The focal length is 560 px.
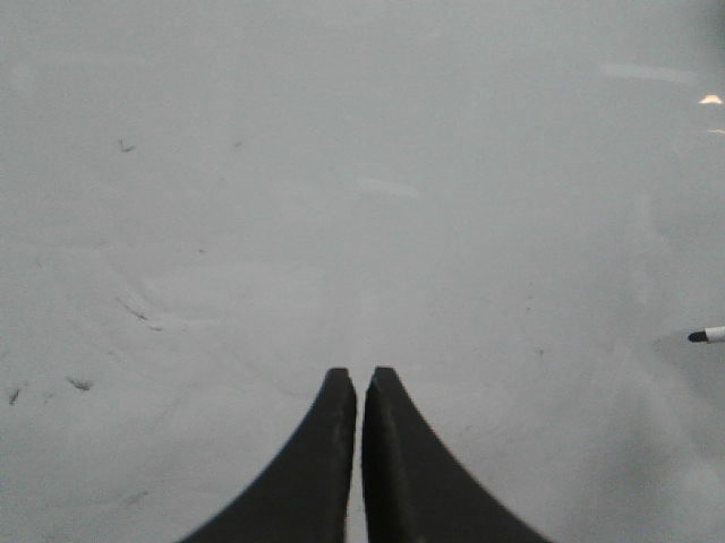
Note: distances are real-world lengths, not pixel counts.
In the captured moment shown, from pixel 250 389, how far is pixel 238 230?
0.056m

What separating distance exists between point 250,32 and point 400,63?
5.0 cm

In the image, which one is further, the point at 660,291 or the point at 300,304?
the point at 660,291

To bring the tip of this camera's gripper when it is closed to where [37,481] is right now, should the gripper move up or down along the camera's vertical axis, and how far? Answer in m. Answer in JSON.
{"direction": "down", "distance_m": 0.037}

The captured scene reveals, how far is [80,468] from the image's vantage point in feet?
0.574

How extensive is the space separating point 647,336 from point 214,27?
0.761 ft

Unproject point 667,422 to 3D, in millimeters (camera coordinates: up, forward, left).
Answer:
(-91, 294, -159)

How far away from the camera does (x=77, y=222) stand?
0.158 meters

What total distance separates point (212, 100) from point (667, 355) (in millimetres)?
245

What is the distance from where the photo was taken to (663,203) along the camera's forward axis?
24.9 centimetres

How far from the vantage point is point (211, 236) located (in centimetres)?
17.3

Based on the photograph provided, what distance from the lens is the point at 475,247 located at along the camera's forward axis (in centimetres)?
21.4

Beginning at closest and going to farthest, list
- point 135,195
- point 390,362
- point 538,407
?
point 135,195 → point 390,362 → point 538,407

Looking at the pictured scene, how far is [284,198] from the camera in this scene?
18.0 centimetres

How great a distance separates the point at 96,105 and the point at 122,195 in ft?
0.084

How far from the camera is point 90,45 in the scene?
0.509 ft

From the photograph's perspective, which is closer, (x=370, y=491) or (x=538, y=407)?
(x=370, y=491)

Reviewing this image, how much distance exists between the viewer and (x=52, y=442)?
0.170 metres

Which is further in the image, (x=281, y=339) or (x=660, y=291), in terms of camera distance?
(x=660, y=291)

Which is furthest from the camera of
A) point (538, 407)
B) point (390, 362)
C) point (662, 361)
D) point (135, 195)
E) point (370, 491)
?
point (662, 361)

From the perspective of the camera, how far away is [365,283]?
7.81 inches

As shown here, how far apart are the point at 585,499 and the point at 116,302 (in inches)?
9.63

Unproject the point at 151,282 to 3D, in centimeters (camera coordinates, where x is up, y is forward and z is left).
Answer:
(-1.0, 16.9, 6.4)

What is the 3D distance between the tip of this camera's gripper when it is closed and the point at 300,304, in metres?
0.078

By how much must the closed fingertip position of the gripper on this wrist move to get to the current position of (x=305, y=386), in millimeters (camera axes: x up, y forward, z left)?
(-16, 83, 20)

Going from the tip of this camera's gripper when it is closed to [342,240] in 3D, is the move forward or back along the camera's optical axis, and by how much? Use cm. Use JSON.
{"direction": "forward", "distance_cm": 7.5}

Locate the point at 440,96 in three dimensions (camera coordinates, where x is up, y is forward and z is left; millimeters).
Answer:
(53, 196, -27)
